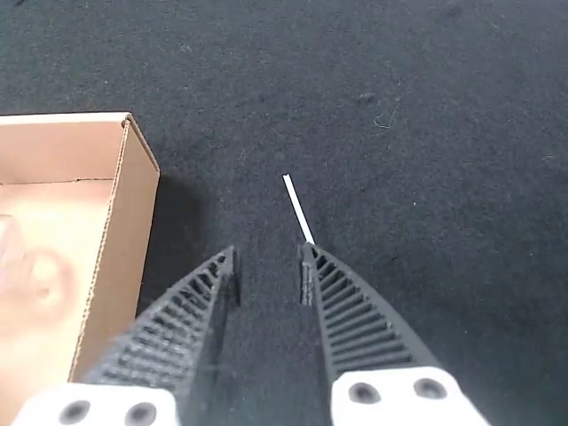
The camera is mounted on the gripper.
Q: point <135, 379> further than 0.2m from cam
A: No.
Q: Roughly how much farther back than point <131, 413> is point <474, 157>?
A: About 0.165m.
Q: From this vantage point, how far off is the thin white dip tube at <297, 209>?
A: About 0.228m.
